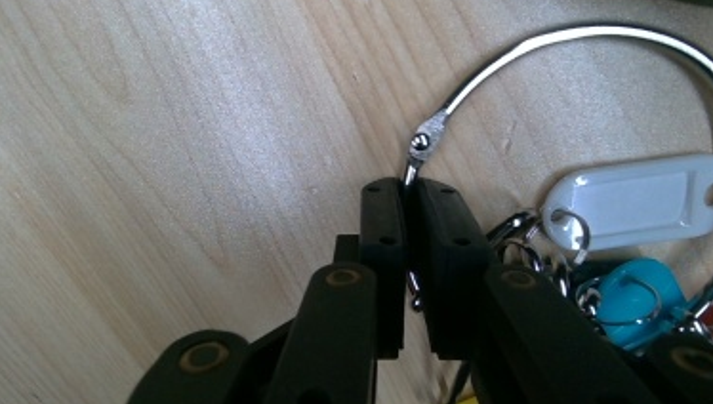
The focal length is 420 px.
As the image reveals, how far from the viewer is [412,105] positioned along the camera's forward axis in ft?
0.319

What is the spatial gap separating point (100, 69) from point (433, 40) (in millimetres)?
77

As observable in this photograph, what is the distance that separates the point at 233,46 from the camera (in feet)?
0.310

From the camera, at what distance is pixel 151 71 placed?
9.7 cm

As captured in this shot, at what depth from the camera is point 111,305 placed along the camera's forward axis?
0.397ft

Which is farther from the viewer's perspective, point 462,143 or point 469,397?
point 469,397

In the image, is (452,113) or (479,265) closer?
(479,265)

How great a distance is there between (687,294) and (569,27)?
0.082 metres

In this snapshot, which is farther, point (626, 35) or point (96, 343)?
point (96, 343)

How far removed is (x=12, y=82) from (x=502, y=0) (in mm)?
114

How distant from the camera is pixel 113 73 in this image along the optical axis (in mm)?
98

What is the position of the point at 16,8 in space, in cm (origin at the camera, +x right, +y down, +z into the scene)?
(-7.5, -4.3, 9.4)

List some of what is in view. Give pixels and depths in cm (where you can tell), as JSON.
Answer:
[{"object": "large silver metal key ring", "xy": [635, 33]}, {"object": "white plastic key tag", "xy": [639, 201], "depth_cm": 9.8}, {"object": "turquoise tag", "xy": [635, 296], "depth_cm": 9.6}]

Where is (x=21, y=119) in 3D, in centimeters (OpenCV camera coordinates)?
(-8.1, -2.0, 10.3)

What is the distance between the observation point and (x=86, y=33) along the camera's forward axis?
9.5 cm

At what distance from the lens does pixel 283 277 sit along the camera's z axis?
11.5 cm

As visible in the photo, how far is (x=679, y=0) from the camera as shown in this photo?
8.6cm
